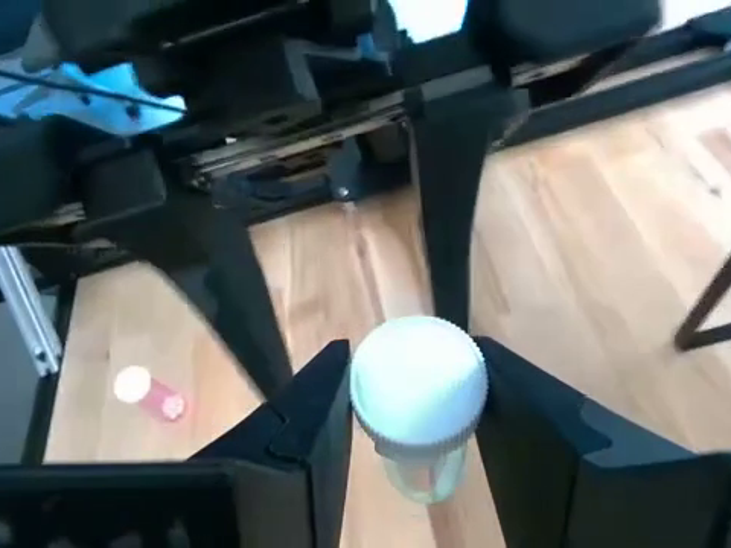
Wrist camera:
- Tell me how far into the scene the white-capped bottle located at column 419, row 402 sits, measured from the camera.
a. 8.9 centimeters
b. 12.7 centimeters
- a
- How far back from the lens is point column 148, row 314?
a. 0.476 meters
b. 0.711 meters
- a
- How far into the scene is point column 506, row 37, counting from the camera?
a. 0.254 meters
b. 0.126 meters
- b
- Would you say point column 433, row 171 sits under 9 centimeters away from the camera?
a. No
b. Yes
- a
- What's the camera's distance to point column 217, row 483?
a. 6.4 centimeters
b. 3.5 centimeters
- b
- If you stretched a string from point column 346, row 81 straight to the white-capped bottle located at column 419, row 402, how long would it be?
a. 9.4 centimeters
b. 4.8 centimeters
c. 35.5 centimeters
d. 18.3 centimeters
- a
